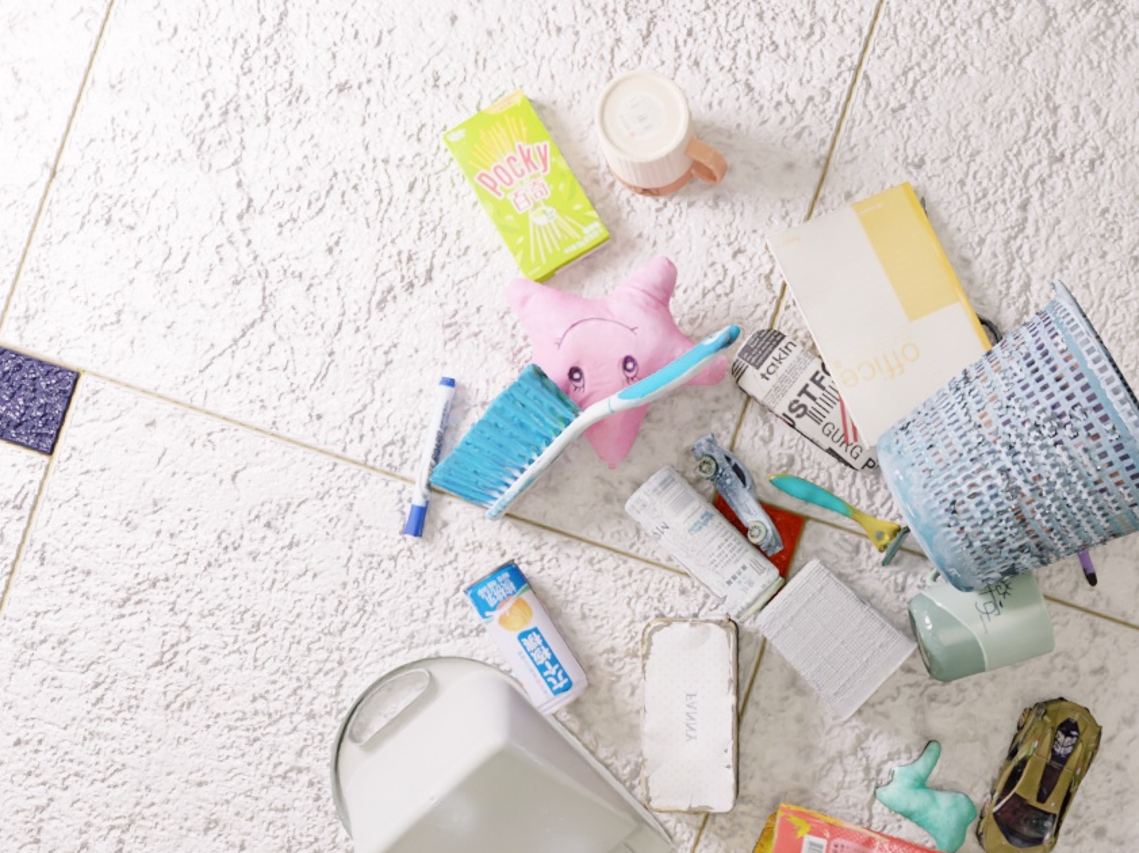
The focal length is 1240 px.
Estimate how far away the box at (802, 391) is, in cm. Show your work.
Opposite edges: (733, 359), (875, 465)
Actual size across the view ≈ 15.6 cm
Apparent size = √((875 − 733)² + (465 − 359)²) = 177 px
Depth = focal length × actual size ÷ apparent size = 1240 × 15.6 ÷ 177 = 109.3 cm
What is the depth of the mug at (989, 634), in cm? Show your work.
Opposite edges: (912, 627), (1053, 627)
Actual size across the view ≈ 12.2 cm
Apparent size = 1053 − 912 = 141 px
Depth = focal length × actual size ÷ apparent size = 1240 × 12.2 ÷ 141 = 107.3 cm
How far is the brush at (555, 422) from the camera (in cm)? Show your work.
Opposite edges: (479, 506), (735, 324)
Actual size across the view ≈ 25.9 cm
Apparent size = √((735 − 479)² + (506 − 324)²) = 314 px
Depth = focal length × actual size ÷ apparent size = 1240 × 25.9 ÷ 314 = 102.3 cm
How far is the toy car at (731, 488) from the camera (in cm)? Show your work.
Opposite edges: (699, 439), (780, 550)
Actual size across the view ≈ 12.0 cm
Apparent size = √((780 − 699)² + (550 − 439)²) = 137 px
Depth = focal length × actual size ÷ apparent size = 1240 × 12.0 ÷ 137 = 108.6 cm
